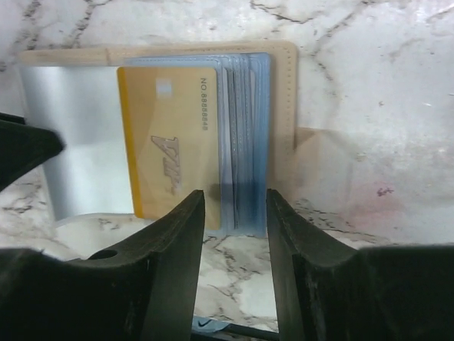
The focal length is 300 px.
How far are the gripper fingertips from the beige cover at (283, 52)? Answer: 7.4 centimeters.
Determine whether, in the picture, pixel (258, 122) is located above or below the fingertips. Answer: Above.
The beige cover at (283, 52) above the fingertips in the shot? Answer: Yes.
